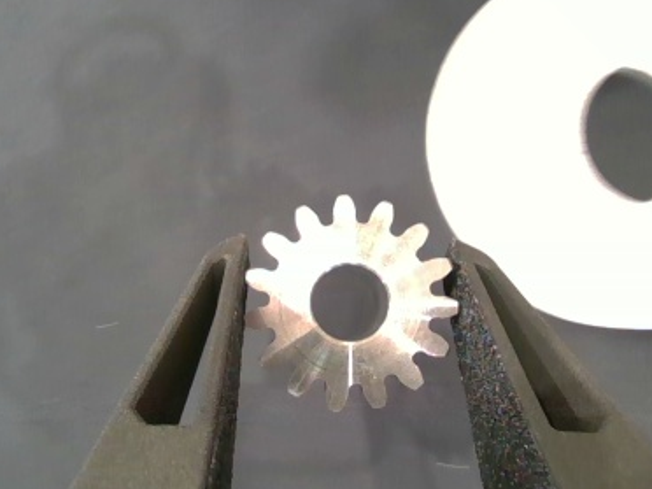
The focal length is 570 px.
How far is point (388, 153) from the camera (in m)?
0.209
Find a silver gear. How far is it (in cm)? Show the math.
Pixel: (346, 363)
Edges: (267, 304), (456, 304)
Span in pixels = 456 - 267 = 189 px
Physical span ≈ 3.7 cm
Distance = focal length * physical span / span in pixels = 570 * 3.7 / 189 = 11.2 cm
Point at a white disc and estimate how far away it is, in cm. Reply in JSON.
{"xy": [616, 260], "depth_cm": 19.7}
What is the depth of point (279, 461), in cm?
21.1
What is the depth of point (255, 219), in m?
0.212
